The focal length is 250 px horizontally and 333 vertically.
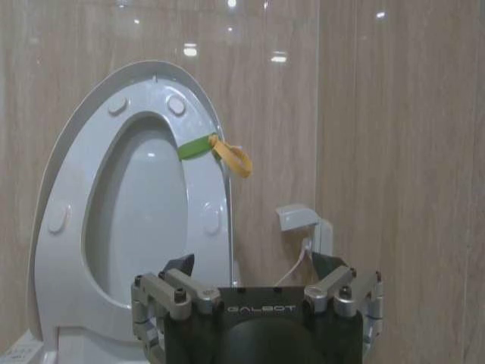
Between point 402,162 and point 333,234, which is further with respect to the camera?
point 333,234

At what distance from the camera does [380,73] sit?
0.519m

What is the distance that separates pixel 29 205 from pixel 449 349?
1068 millimetres

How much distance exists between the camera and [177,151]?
557 millimetres

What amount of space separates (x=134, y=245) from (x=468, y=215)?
580 mm

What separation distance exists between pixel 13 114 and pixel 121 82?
0.495 meters

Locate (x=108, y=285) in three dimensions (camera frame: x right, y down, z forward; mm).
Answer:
(-284, 157, 502)

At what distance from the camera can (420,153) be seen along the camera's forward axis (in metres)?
0.401

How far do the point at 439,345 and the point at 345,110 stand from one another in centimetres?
47.1

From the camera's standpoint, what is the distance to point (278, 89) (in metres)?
0.826

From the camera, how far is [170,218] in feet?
1.766

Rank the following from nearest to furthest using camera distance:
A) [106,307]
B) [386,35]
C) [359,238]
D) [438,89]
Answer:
1. [438,89]
2. [106,307]
3. [386,35]
4. [359,238]

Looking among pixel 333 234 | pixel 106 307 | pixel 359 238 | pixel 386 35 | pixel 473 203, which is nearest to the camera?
pixel 473 203

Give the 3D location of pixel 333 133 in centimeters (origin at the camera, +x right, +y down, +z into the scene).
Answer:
(27.6, -12.2, 75.9)

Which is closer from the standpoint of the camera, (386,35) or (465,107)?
(465,107)

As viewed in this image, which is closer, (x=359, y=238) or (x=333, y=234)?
(x=359, y=238)

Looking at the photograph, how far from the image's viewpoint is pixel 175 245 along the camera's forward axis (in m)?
0.531

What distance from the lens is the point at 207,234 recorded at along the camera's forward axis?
47.1 centimetres

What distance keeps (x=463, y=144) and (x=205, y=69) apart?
2.287 feet

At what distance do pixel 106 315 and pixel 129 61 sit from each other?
24.69 inches

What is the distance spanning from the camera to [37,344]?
429mm

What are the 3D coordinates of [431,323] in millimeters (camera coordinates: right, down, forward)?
(288, 158, 368)

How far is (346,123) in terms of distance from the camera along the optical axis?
0.675m
